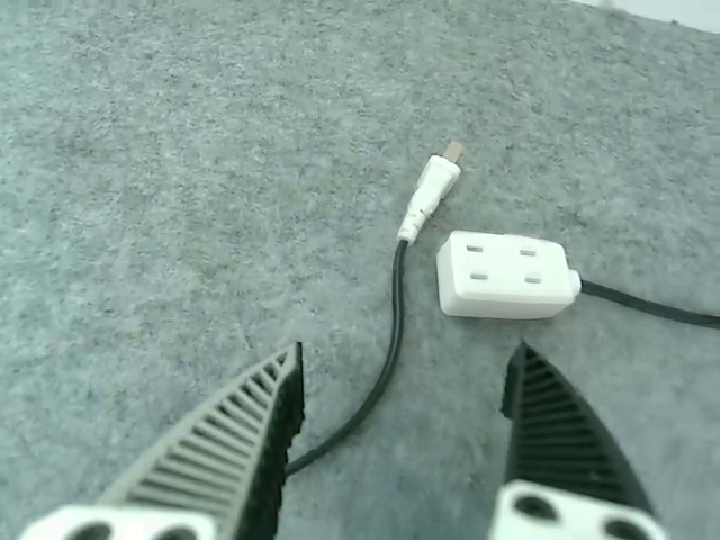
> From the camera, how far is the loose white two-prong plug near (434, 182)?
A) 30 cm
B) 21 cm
B
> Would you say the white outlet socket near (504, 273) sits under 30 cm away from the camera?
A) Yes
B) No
A
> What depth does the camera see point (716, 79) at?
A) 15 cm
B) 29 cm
B
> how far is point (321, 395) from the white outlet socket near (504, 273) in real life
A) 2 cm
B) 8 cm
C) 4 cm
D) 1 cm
B
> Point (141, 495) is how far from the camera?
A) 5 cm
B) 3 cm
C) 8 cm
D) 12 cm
C
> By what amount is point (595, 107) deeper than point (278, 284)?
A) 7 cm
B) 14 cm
A
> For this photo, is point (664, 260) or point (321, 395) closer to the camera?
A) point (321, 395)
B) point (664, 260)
A
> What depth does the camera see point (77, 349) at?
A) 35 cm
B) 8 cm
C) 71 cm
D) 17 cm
D
